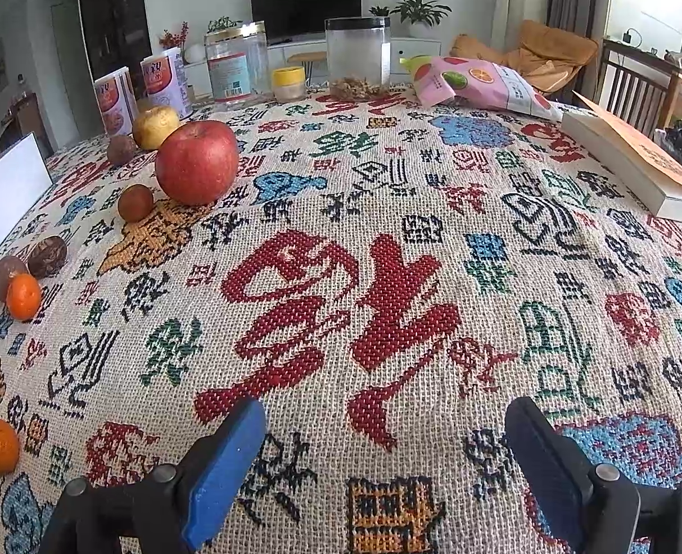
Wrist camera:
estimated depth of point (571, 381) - 11.8 centimetres
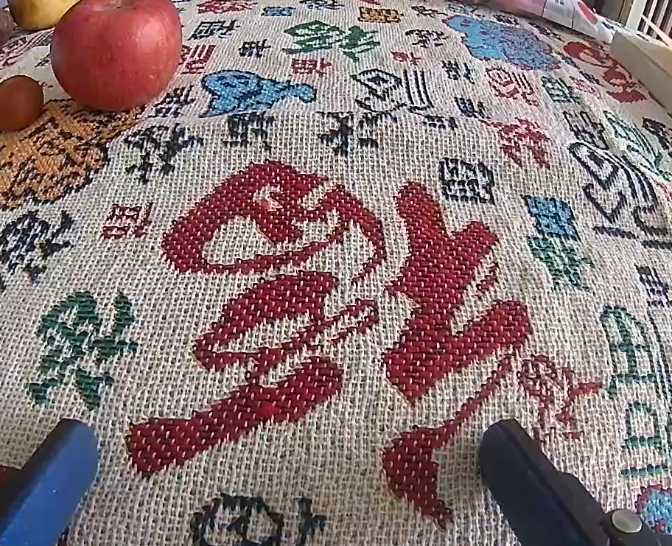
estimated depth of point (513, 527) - 8.3 centimetres
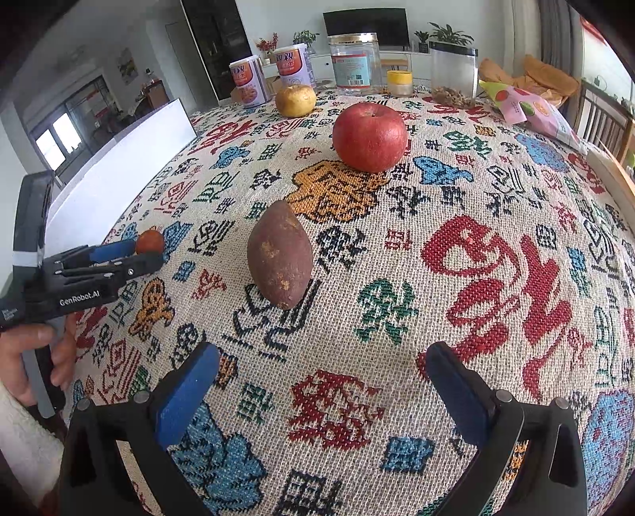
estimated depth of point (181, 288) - 16.6 centimetres
